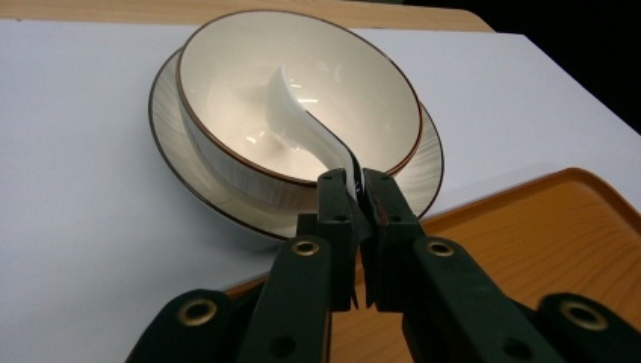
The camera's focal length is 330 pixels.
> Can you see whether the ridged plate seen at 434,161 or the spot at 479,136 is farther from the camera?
spot at 479,136
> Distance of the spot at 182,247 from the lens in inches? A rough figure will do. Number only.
6
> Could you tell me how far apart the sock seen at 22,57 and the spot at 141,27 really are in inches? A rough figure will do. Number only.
can't see any sock
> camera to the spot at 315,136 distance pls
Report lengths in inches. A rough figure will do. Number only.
6
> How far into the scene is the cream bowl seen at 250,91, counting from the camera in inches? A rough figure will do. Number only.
7
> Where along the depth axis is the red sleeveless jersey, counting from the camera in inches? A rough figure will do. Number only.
not in frame
